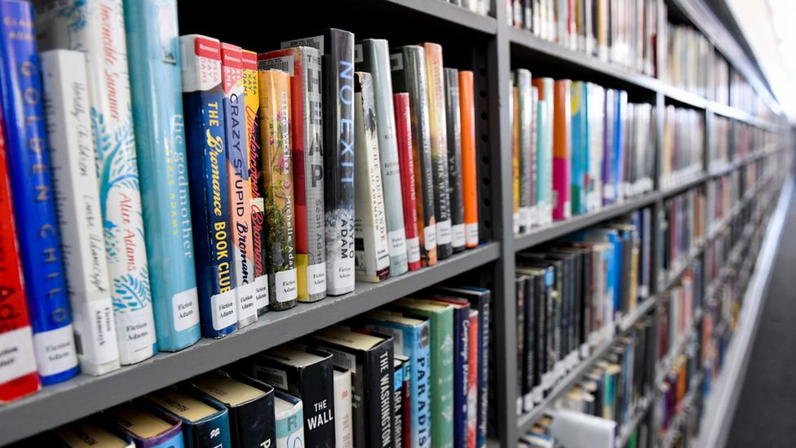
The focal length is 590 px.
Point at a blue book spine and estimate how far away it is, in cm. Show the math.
Position in the image: (209, 184)
Edges: (199, 37), (218, 335)
Size in pixels = √((218 - 199)² + (335 - 37)²) = 299 px
Real size ≈ 23.8 cm
Depth = focal length × real size / size in pixels = 590 × 23.8 / 299 = 47.0 cm
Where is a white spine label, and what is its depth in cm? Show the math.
Position in the image: (100, 332)
Edges: (98, 300), (103, 363)
Size in pixels = √((103 - 98)² + (363 - 300)²) = 63 px
Real size ≈ 4.4 cm
Depth = focal length × real size / size in pixels = 590 × 4.4 / 63 = 41.2 cm
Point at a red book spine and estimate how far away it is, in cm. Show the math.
Position in the image: (407, 178)
Edges: (400, 93), (415, 269)
Size in pixels = √((415 - 400)² + (269 - 93)²) = 177 px
Real size ≈ 20.0 cm
Depth = focal length × real size / size in pixels = 590 × 20.0 / 177 = 66.7 cm
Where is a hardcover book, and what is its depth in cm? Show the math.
Position in the image: (79, 209)
Edges: (59, 50), (99, 373)
Size in pixels = √((99 - 59)² + (373 - 50)²) = 325 px
Real size ≈ 22.1 cm
Depth = focal length × real size / size in pixels = 590 × 22.1 / 325 = 40.1 cm
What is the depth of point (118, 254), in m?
0.423
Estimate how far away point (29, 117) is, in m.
0.382
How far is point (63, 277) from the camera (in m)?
0.403
